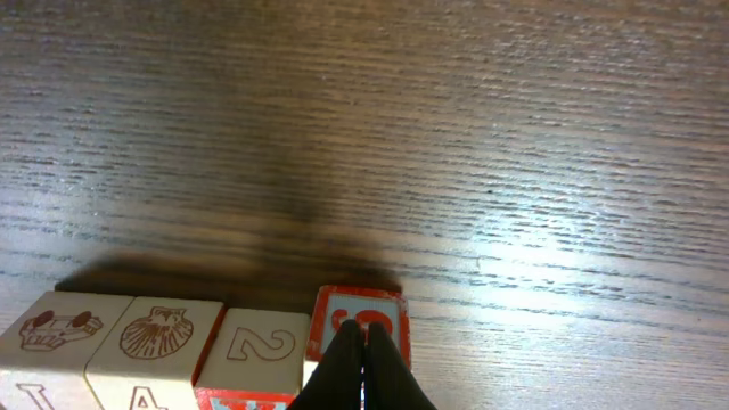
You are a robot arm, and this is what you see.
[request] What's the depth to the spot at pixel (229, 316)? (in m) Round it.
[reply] The depth is 0.13m.
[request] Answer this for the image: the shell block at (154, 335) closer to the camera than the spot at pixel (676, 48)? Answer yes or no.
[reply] no
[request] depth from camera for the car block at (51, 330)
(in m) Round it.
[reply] 0.11m.
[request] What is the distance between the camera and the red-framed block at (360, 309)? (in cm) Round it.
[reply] The red-framed block at (360, 309) sits about 11cm away.
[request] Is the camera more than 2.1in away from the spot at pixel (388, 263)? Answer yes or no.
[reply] yes
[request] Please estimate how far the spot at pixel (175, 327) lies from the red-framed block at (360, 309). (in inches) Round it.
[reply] Best guess: 2in.
